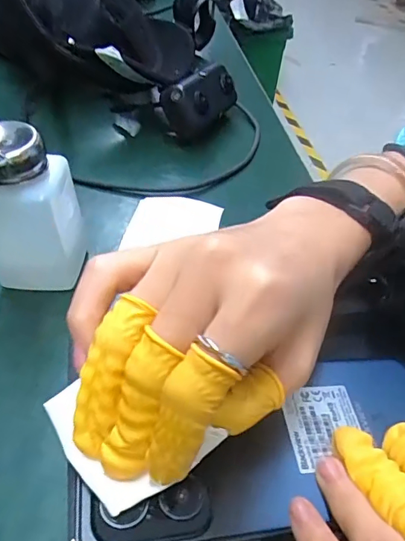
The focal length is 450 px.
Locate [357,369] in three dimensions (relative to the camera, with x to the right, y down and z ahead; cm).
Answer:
(7.9, 5.0, 22.0)

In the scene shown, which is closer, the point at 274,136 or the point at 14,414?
the point at 14,414

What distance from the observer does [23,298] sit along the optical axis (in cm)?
32.3

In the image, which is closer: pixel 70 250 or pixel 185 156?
pixel 70 250

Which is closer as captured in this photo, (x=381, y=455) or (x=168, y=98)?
(x=381, y=455)

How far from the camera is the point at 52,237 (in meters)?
0.29

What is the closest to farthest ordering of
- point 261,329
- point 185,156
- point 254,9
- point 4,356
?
point 261,329, point 4,356, point 185,156, point 254,9

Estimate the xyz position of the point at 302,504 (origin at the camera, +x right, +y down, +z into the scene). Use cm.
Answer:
(3.5, 8.2, 15.0)

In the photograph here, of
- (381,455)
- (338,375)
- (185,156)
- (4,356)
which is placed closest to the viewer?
(381,455)

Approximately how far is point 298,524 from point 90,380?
0.281 ft

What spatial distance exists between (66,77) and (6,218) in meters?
0.28

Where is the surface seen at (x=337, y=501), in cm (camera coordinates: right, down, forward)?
(5.1, 8.8, 16.3)

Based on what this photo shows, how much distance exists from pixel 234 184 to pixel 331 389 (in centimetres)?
25.4

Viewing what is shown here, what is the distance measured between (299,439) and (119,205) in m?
0.27

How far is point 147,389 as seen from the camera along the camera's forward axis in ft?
0.46

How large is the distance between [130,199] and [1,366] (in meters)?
0.18

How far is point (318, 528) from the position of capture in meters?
0.14

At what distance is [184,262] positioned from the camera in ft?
0.51

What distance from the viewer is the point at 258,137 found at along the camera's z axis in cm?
48.6

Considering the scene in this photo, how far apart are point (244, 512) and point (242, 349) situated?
73 mm

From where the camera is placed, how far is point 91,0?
0.53m

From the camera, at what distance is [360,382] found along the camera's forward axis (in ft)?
0.71

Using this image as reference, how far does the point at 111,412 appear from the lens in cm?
15.4
